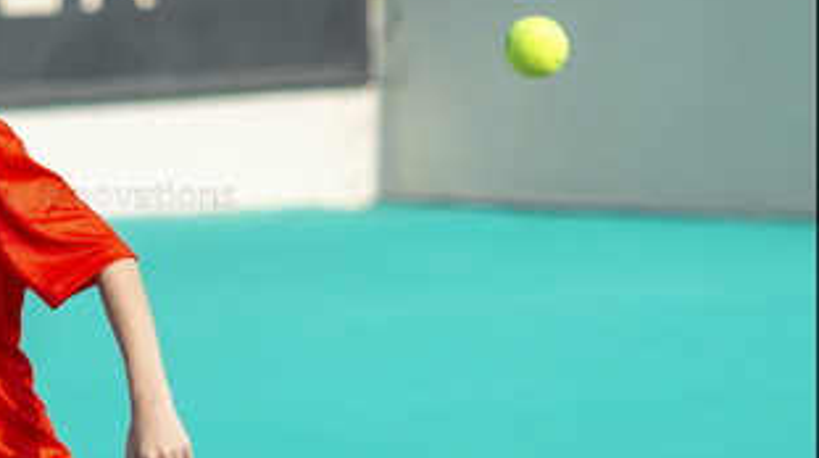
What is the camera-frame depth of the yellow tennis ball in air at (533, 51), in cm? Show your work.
Edges: (504, 47), (570, 47)
True size parallel to the image plane ≈ 8.3 cm
Size in pixels = 570 − 504 = 66 px
Focal length ≈ 6310 px
Depth = focal length × true size ÷ size in pixels = 6310 × 8.3 ÷ 66 = 793.5 cm
